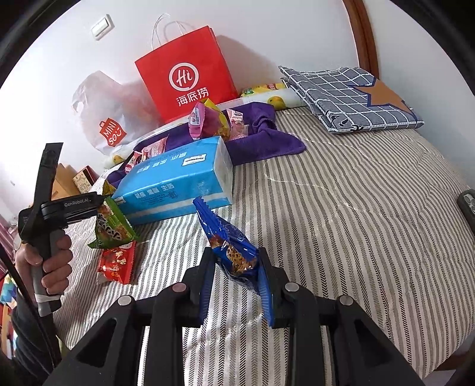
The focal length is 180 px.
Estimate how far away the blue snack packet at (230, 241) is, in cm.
11.8
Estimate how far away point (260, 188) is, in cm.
21.4
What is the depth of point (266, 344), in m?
0.10
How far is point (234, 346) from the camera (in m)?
0.11
